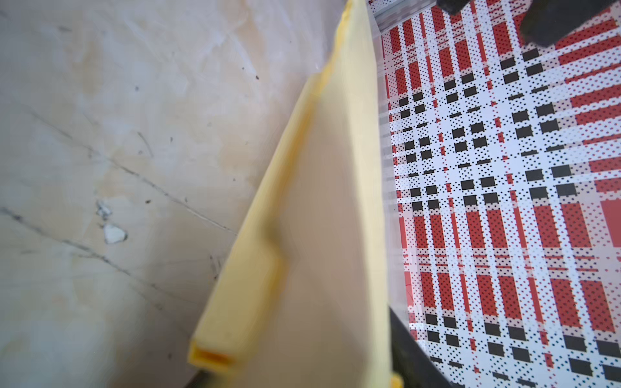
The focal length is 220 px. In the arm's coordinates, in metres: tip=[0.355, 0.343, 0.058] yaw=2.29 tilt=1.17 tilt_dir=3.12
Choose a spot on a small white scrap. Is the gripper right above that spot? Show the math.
Small white scrap: at (115, 235)
Going straight down, the gripper lands at: (238, 302)
Offset right in the image ≈ -0.058 m
Offset up in the image ≈ 0.029 m
Image right, in the arm's axes = (cos(yaw), sin(yaw)) = (cos(2.29), sin(2.29)) = (-0.659, 0.752)
Image up, in the arm's axes = (-sin(yaw), cos(yaw)) = (-0.752, -0.659)
Move = offset right * image right + offset up * image up = -0.058 * (-0.659, 0.752) + 0.029 * (-0.752, -0.659) = (0.016, -0.063) m
New position = tip + move = (0.355, 0.343) + (0.016, -0.063) = (0.371, 0.280) m
Distance to move = sqrt(0.016^2 + (-0.063)^2) = 0.065 m
Lined up (within 0.02 m)? 0.065 >= 0.02, so no
